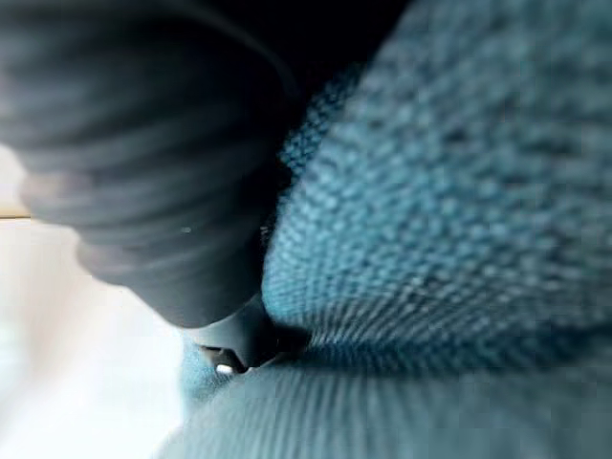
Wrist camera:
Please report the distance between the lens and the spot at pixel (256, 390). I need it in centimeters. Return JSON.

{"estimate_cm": 6.7}

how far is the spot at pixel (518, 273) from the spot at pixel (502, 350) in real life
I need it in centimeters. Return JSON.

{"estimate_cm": 3.0}

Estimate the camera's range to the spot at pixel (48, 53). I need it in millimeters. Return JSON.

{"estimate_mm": 42}

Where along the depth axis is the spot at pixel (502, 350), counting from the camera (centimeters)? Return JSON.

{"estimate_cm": 4.2}

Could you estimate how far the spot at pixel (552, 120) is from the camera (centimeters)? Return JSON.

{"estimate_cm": 3.1}

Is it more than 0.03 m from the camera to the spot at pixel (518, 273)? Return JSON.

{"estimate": true}

